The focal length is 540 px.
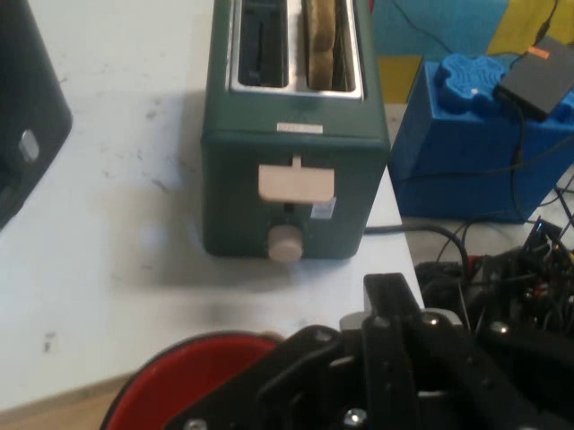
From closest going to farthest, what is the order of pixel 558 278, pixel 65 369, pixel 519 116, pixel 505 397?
1. pixel 505 397
2. pixel 65 369
3. pixel 558 278
4. pixel 519 116

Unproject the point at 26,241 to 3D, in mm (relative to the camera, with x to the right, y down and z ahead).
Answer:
(-222, 23, 465)

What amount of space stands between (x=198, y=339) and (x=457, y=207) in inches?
36.18

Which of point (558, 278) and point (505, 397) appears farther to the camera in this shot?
point (558, 278)

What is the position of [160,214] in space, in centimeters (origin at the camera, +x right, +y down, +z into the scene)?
(-11.6, 0.0, 49.4)

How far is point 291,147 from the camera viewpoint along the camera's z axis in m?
0.355

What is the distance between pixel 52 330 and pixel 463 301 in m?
0.572

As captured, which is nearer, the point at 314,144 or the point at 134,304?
the point at 314,144

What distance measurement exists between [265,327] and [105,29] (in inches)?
16.09

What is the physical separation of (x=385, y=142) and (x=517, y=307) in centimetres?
49.7

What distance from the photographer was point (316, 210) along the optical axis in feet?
1.358

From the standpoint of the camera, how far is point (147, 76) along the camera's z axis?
0.594 meters

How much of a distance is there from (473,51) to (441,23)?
128mm

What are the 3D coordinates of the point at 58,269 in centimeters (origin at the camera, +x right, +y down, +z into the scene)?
(-19.0, 4.6, 45.4)

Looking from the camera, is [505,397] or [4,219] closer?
[505,397]

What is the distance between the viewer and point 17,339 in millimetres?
417

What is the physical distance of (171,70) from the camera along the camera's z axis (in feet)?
1.980

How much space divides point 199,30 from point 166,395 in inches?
17.46

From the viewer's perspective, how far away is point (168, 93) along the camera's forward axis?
582 millimetres

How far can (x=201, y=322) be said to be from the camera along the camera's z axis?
0.439 meters

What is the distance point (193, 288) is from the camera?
0.456 meters

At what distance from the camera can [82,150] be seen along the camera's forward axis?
0.528m

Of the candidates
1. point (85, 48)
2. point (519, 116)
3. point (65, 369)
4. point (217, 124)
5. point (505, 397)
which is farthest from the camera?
point (519, 116)
